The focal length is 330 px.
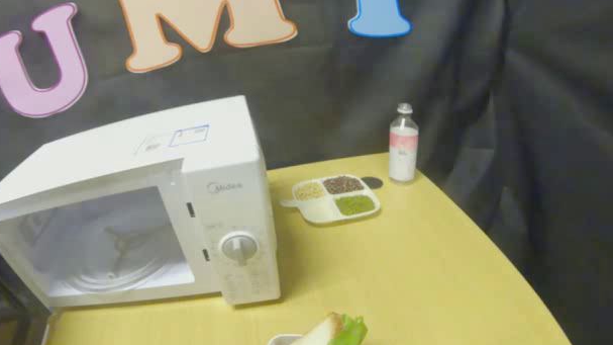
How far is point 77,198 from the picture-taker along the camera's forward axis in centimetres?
30.7

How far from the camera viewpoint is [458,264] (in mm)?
472

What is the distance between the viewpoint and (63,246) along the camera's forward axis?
1.547 ft

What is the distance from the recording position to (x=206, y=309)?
41.4 cm

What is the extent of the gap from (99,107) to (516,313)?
908mm

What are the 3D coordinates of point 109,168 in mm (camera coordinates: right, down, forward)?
(-218, -15, 322)

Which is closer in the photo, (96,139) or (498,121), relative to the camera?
(96,139)

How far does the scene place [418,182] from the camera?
0.730 metres

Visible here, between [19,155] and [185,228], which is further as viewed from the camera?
[19,155]

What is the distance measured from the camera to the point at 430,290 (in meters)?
0.425

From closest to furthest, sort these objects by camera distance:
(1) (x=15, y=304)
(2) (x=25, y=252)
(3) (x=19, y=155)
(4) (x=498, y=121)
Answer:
(1) (x=15, y=304) → (2) (x=25, y=252) → (3) (x=19, y=155) → (4) (x=498, y=121)

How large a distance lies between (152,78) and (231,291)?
1.750 feet

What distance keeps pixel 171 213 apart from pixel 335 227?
0.318 metres

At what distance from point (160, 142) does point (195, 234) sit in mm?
141

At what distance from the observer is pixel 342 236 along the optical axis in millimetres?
561

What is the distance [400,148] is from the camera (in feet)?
2.245

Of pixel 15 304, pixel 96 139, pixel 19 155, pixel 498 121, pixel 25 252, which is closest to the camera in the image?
pixel 15 304

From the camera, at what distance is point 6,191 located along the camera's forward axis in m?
0.315

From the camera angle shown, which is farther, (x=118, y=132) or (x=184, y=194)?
(x=118, y=132)

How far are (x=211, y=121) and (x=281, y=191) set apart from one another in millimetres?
314

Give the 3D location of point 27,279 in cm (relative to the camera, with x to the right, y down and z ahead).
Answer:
(-41.9, 16.1, 33.4)

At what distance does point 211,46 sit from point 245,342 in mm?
630

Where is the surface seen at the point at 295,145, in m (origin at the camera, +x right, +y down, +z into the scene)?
(-0.025, -0.077, 0.804)
